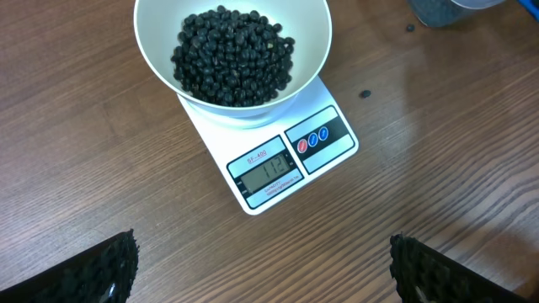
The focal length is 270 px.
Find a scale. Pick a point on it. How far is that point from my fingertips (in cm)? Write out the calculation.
Where the fingertips would meet: pixel (267, 249), depth ≈ 9.5 cm
Scale: pixel (275, 150), depth ≈ 29.6 cm
Ahead = object depth - fingertip depth = 29.6 - 9.5 = 20.1 cm
Right of the fingertips ≈ 0.7 cm
Down from the fingertips ≈ -3.6 cm
Distance = sqrt(ahead^2 + right^2 + down^2) = sqrt(20.1^2 + 0.7^2 + (-3.6)^2) = 20.4 cm
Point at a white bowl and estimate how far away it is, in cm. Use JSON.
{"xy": [301, 15], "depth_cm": 27.6}
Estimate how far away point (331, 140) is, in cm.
30.9
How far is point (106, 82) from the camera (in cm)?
31.0
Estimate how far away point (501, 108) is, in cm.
37.2
